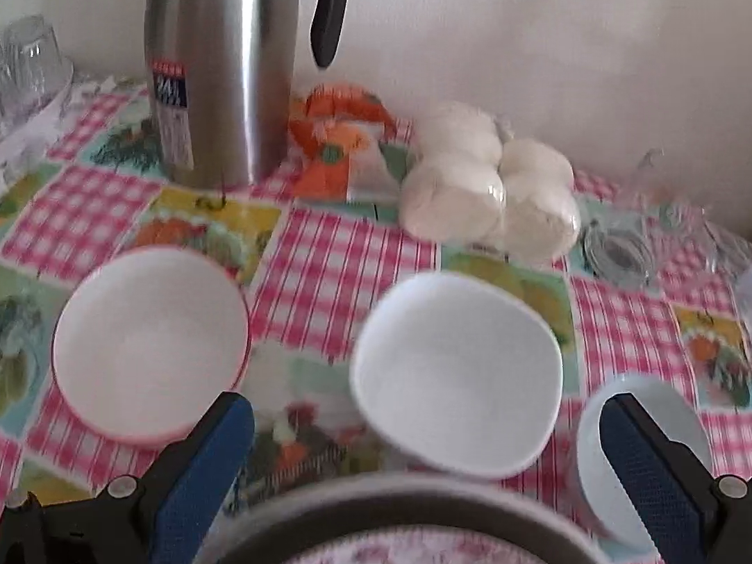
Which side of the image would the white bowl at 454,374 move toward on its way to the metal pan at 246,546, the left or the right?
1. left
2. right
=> 1
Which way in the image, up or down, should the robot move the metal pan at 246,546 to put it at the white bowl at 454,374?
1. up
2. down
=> 1
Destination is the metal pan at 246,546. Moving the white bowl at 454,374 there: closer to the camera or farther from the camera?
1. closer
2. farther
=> 1
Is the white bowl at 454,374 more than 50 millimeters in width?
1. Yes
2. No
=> 1
